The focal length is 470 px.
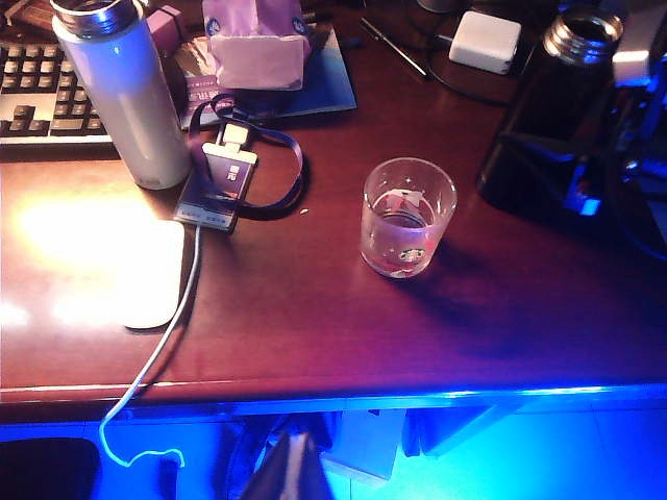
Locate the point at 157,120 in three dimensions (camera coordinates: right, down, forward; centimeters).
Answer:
(-16.9, -12.0, 43.5)

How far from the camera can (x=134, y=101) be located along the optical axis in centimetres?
40.7

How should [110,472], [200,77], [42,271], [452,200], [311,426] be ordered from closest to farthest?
[452,200] < [42,271] < [200,77] < [311,426] < [110,472]

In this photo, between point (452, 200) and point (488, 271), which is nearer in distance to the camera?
point (452, 200)

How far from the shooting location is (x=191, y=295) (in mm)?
446

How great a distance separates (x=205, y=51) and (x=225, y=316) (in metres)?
0.362

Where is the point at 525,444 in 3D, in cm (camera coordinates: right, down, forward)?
(44.6, 47.0, 115.8)

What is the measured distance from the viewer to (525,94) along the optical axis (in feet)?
1.336

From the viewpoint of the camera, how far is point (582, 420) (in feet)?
3.921

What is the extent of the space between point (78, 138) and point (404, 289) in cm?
38.4

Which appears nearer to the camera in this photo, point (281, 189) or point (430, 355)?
point (430, 355)

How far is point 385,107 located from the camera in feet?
1.890

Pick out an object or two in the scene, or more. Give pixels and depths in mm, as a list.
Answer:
- cup (409,216): 456 mm
- badge (219,181): 506 mm
- white charger (484,40): 607 mm

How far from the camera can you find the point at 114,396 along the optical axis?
15.75 inches

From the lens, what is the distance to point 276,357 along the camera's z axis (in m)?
0.421

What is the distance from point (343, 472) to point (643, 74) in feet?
3.055

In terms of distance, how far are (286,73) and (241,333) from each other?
29.3 cm

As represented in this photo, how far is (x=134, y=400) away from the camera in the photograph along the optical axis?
40.1cm
